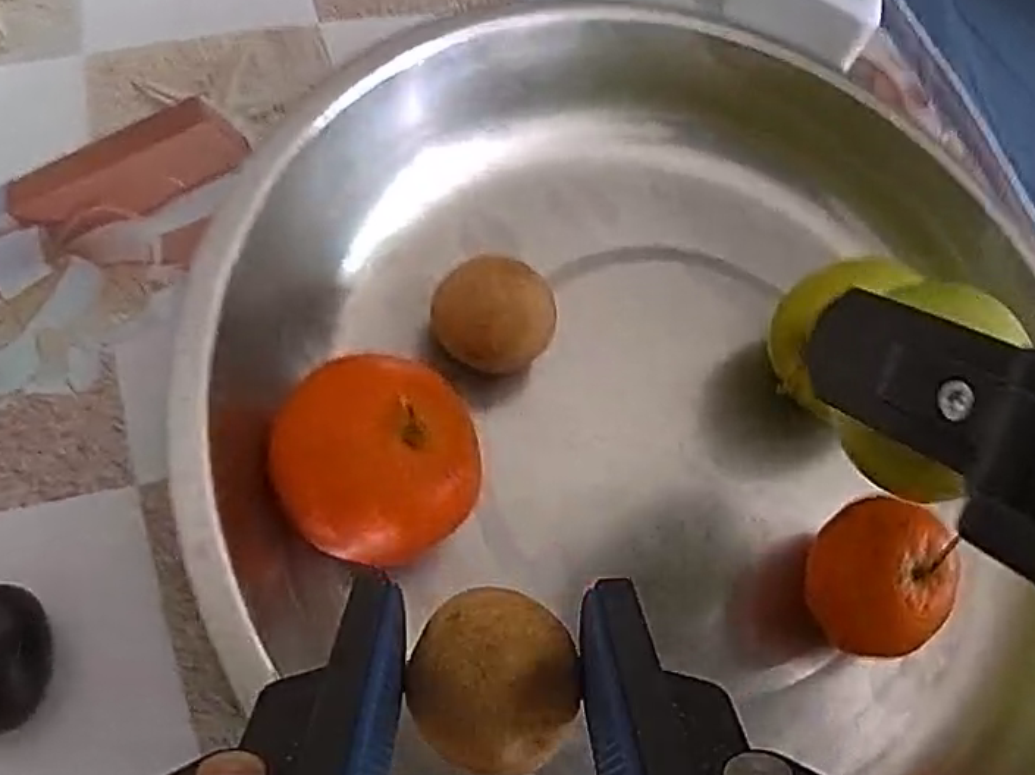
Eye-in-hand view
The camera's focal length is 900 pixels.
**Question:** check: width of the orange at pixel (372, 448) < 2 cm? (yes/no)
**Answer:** no

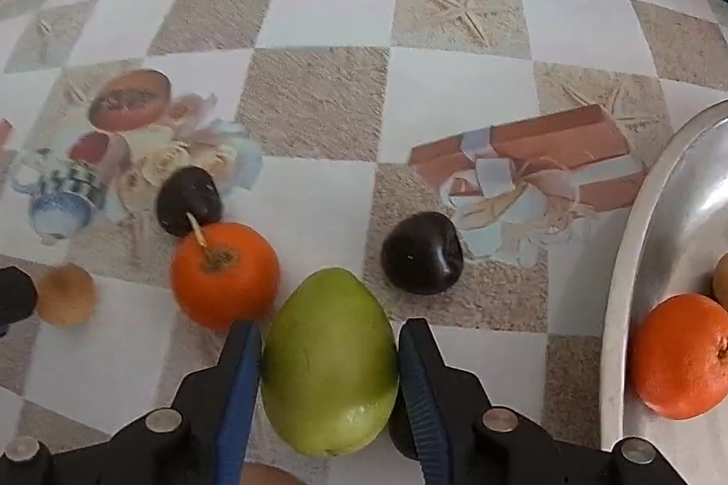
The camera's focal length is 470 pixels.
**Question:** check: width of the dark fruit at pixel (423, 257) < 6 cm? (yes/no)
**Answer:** yes

